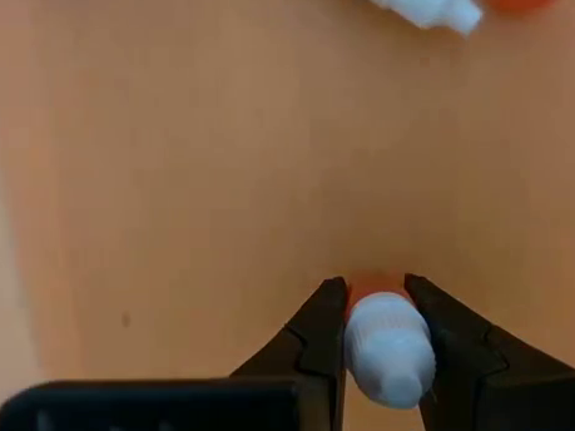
depth to the point at (5, 239): 12.0 centimetres
depth to the small white-capped bottle at pixel (388, 348): 6.9 centimetres
depth to the point at (342, 155): 10.5 centimetres
depth to the point at (415, 326): 7.3 centimetres
